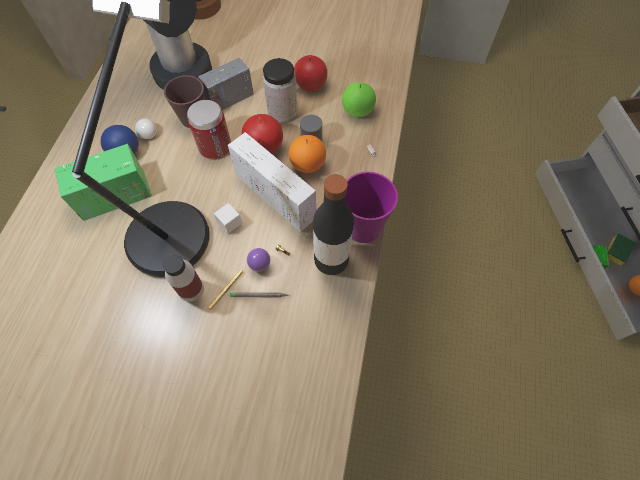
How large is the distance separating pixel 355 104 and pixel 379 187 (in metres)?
0.220

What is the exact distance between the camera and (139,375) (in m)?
0.695

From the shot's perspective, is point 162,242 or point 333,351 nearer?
point 333,351

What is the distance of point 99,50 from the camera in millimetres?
2032

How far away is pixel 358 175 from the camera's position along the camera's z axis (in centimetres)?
73.9

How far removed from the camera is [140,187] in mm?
809

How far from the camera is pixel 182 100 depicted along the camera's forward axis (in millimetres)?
913

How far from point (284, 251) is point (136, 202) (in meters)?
0.297

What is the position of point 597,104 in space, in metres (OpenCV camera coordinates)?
(1.172, -0.572, 1.911)

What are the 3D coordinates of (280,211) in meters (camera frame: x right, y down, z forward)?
(-0.071, -0.051, 0.813)

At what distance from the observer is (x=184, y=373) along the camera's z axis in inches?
27.43

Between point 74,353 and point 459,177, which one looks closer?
point 74,353

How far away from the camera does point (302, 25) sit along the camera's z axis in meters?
1.060

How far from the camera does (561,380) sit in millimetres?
1395

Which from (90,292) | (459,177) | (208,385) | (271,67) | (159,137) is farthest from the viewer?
(459,177)

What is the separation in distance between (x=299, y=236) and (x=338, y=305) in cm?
14.5

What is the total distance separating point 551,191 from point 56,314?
1.592 meters
